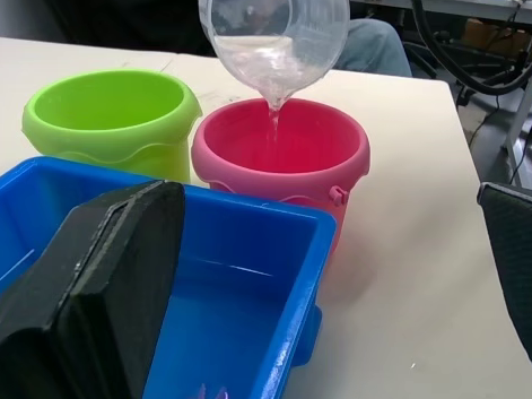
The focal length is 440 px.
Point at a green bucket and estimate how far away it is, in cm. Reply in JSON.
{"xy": [103, 113], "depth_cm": 34.3}
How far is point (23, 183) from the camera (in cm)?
25.1
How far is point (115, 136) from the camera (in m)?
0.267
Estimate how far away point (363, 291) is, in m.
0.301
